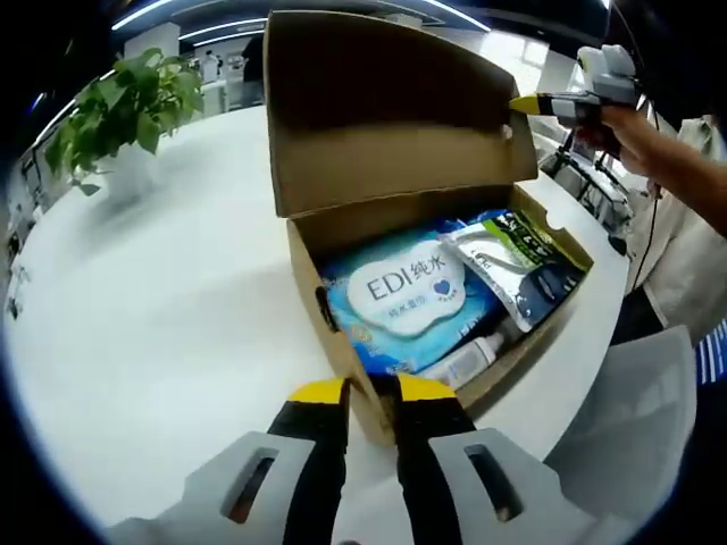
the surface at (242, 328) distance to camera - 0.192 m.
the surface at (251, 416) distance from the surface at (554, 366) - 0.315 m.
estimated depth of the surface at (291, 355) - 0.186 m.
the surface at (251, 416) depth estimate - 0.147 m.
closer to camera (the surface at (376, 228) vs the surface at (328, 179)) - The surface at (328, 179).
